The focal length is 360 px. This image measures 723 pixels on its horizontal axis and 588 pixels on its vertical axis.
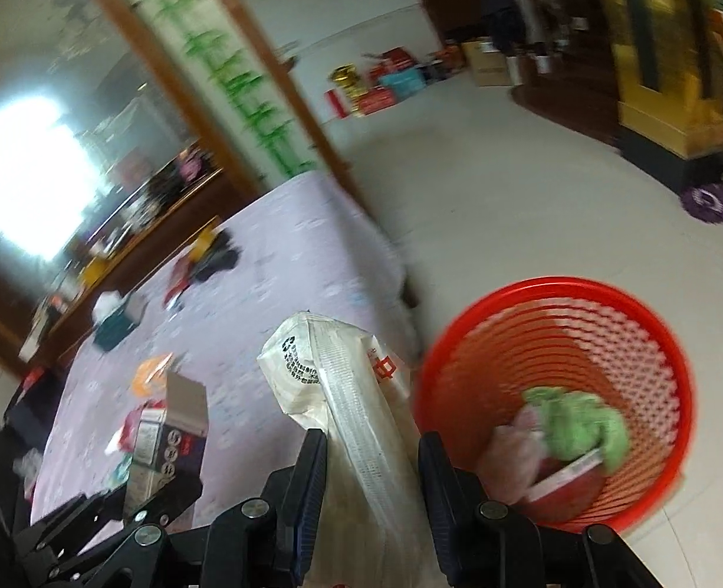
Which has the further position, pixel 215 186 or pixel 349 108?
pixel 349 108

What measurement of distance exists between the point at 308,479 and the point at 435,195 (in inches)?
79.56

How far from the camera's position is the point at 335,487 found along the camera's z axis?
0.338 feet

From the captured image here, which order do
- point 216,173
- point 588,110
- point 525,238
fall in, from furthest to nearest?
point 588,110
point 525,238
point 216,173

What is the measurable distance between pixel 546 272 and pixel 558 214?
1.247 feet

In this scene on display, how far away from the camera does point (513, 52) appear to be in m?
2.24

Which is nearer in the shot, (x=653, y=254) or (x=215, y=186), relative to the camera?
(x=215, y=186)

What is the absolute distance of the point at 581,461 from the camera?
0.27m

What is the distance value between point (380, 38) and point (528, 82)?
2076 millimetres

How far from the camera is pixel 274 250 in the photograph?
593mm

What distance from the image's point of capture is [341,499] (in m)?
0.10

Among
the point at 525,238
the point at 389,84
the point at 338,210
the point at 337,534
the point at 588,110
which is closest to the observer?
the point at 337,534

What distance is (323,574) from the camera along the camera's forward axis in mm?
86

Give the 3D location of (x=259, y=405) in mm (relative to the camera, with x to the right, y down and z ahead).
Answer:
(-111, 118, 367)

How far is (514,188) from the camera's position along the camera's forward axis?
1710 millimetres

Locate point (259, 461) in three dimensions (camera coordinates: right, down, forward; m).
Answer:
(-0.100, 0.160, 0.314)

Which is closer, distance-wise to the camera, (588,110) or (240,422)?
(240,422)

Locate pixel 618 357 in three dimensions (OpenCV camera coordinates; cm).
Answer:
(22.4, 4.7, 25.4)

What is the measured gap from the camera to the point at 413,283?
1.56m

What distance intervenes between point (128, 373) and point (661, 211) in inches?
77.37

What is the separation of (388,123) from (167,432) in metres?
3.53

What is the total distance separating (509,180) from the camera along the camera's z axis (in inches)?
69.73

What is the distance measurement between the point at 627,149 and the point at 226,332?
2.03m
